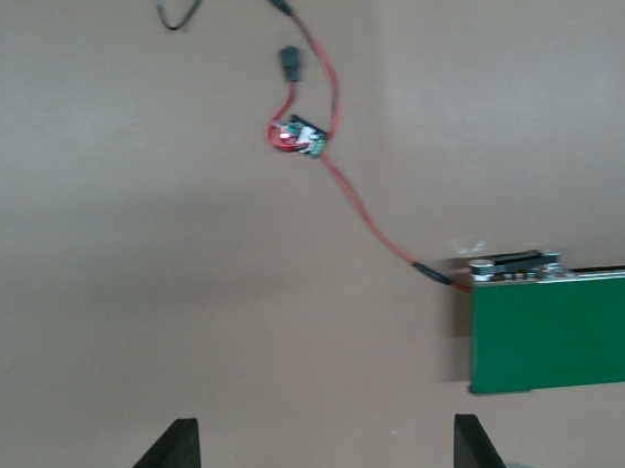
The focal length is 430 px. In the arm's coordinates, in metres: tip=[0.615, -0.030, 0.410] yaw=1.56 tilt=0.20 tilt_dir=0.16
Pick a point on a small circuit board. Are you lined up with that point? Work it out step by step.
Small circuit board: at (298, 133)
Spot straight below the gripper: (336, 222)
Gap right in the picture ≈ -0.042 m
Gap up in the picture ≈ 0.113 m
Picture right, in the arm's axes = (cos(yaw), sin(yaw)) = (cos(1.56), sin(1.56)) = (0.011, 1.000)
Picture up, in the arm's axes = (-sin(yaw), cos(yaw)) = (-1.000, 0.011)
Move = gap right × picture right + gap up × picture up = -0.042 × (0.011, 1.000) + 0.113 × (-1.000, 0.011) = (-0.113, -0.041) m
New position = tip + move = (0.615, -0.030) + (-0.113, -0.041) = (0.502, -0.071) m
Distance to move = √((-0.113)² + (-0.041)²) = 0.120 m
Lined up (within 0.02 m)? 0.120 ≥ 0.02, so no
